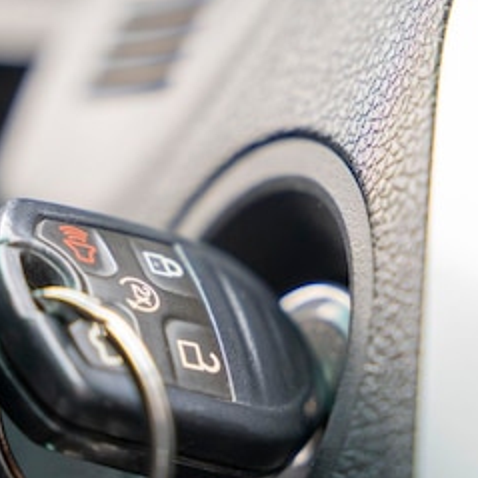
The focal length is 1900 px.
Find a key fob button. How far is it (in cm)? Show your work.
Pixel: (81, 247)
Edge pixels: (41, 223), (117, 271)
Span in the image = sqrt((117 - 41)^2 + (271 - 223)^2) = 90 px
Actual span: about 1.2 cm
Depth = focal length * actual span / span in the image = 1900 * 1.2 / 90 = 25.3 cm
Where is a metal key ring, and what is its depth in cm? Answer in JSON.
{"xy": [153, 421], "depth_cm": 23.1}
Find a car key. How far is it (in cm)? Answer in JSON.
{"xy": [177, 325], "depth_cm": 25.3}
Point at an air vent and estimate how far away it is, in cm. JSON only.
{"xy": [149, 45], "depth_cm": 42.7}
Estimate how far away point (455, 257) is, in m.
0.25
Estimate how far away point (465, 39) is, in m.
0.26
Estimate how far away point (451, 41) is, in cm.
26.5
